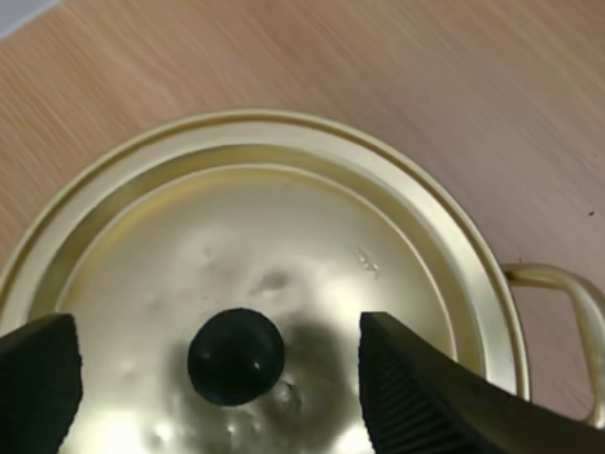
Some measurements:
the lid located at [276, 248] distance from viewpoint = 15 centimeters
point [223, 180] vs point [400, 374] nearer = Point [400, 374]
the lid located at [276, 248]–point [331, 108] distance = 11 centimeters
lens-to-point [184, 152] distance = 15 centimeters
